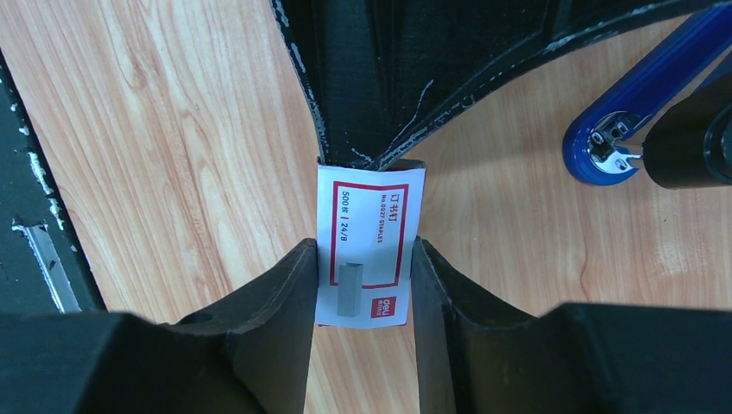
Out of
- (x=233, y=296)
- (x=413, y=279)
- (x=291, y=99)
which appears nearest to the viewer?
(x=233, y=296)

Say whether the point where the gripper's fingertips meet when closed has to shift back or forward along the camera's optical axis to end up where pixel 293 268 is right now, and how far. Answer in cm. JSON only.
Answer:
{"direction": "back", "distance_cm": 3.9}

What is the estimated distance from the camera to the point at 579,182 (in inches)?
7.13

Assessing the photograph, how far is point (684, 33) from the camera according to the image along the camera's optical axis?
0.16 meters

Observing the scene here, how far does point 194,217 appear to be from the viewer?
7.32 inches

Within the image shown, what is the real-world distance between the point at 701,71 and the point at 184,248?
0.836ft

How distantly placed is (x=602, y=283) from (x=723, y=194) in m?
0.07

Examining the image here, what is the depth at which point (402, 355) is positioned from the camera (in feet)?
0.66

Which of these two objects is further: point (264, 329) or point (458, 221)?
point (458, 221)

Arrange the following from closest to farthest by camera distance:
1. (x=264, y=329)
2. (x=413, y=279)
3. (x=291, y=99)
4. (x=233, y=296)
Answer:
(x=264, y=329)
(x=233, y=296)
(x=413, y=279)
(x=291, y=99)

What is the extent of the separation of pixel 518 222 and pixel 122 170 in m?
0.20

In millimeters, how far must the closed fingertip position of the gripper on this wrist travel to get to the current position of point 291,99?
77

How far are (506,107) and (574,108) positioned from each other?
0.107ft

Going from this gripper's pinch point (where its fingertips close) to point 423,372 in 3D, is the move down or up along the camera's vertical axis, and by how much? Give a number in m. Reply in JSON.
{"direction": "down", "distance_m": 0.028}

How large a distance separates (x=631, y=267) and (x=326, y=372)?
170mm

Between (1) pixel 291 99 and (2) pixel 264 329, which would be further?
(1) pixel 291 99

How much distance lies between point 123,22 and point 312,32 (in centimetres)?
12.8

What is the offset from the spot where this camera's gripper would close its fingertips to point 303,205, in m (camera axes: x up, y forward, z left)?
(0.018, 0.035, 0.023)

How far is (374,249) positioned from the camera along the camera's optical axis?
136mm

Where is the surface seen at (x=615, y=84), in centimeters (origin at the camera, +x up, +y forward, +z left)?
(5.6, 17.2, -11.8)

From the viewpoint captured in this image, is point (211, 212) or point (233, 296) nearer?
point (233, 296)

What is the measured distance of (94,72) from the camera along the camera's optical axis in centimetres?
17.2

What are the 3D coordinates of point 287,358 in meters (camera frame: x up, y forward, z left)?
(-0.037, 0.088, 0.018)

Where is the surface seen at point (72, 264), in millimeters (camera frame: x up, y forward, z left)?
(-31, 190, 150)

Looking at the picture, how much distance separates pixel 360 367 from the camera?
0.662 ft

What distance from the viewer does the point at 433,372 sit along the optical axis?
88mm

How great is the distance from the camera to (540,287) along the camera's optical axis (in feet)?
0.63
